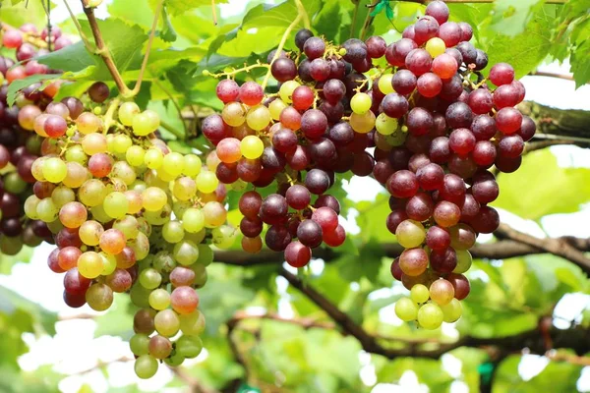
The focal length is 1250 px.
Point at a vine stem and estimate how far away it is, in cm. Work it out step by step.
Position in the image: (281, 46)
Endpoints: (263, 90), (299, 12)
Span in pixels = √((299 - 263)² + (90 - 12)²) = 86 px
True span ≈ 5.5 cm
Distance from the camera = focal length · true span / span in pixels = 1250 · 5.5 / 86 = 79.9 cm
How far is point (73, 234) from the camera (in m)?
0.803
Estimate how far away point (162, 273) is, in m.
0.835
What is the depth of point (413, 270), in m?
0.742
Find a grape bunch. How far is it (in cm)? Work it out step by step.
Position in the image: (127, 220)
Endpoints: (74, 99), (189, 356)
Span in pixels = √((189 - 74)² + (356 - 99)²) = 282 px
True span ≈ 18.4 cm
Distance from the camera = focal length · true span / span in pixels = 1250 · 18.4 / 282 = 81.6 cm
